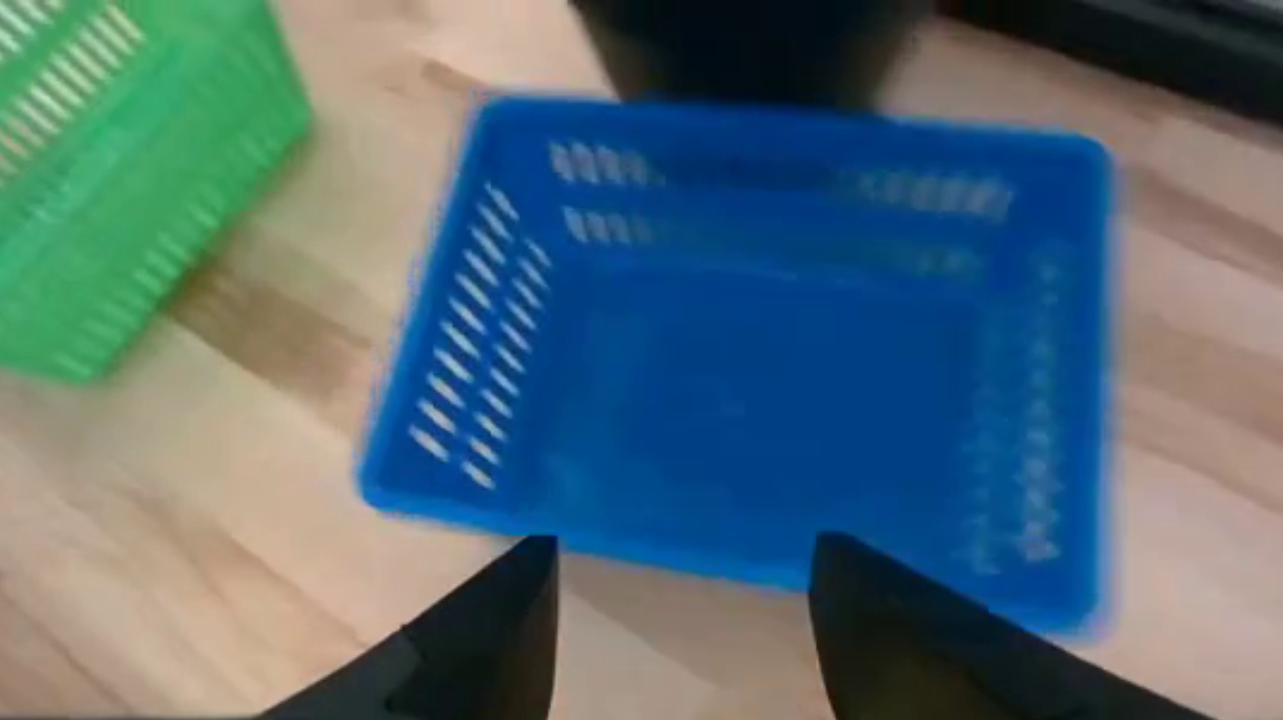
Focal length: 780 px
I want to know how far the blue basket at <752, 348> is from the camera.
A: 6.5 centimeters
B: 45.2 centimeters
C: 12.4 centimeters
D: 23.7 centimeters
D
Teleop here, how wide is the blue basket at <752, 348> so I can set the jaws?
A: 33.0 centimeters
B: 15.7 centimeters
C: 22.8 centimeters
B
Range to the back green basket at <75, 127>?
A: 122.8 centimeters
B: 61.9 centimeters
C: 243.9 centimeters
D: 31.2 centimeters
D
